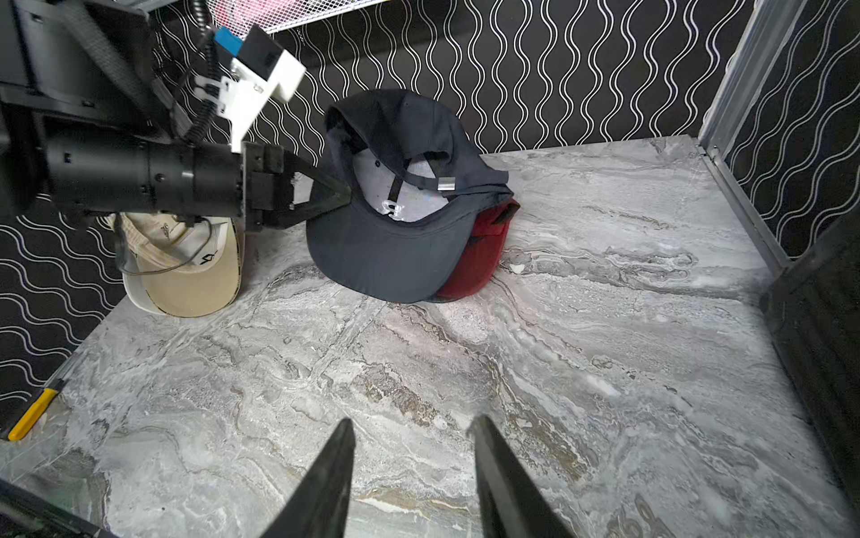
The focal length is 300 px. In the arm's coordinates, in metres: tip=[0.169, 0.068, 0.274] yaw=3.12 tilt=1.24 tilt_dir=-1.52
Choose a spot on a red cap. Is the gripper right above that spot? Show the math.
Red cap: at (479, 251)
Spot straight below the gripper: (482, 529)
Error right in the picture ~ 0.041 m
Error up in the picture ~ 0.303 m
Picture right, in the arm's axes = (cos(yaw), sin(yaw)) = (cos(3.12), sin(3.12)) = (-1.000, 0.022)
Picture up, in the arm's axes = (-sin(yaw), cos(yaw)) = (-0.022, -1.000)
Move = error right * picture right + error up * picture up = 0.041 * (-1.000, 0.022) + 0.303 * (-0.022, -1.000) = (-0.048, -0.302) m
New position = tip + move = (0.169, 0.068) + (-0.048, -0.302) = (0.121, -0.234) m
Length of the move = sqrt((-0.048)**2 + (-0.302)**2) = 0.306 m
Lined up (within 0.02 m)? 0.306 >= 0.02, so no
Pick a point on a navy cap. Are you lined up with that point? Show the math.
Navy cap: at (386, 251)
Spot straight below the gripper: (482, 529)
Error right in the picture ~ -0.069 m
Error up in the picture ~ 0.224 m
Picture right, in the arm's axes = (cos(yaw), sin(yaw)) = (cos(3.12), sin(3.12)) = (-1.000, 0.022)
Picture up, in the arm's axes = (-sin(yaw), cos(yaw)) = (-0.022, -1.000)
Move = error right * picture right + error up * picture up = -0.069 * (-1.000, 0.022) + 0.224 * (-0.022, -1.000) = (0.064, -0.226) m
New position = tip + move = (0.169, 0.068) + (0.064, -0.226) = (0.233, -0.158) m
Length of the move = sqrt(0.064**2 + (-0.226)**2) = 0.235 m
Lined up (within 0.02 m)? 0.235 >= 0.02, so no
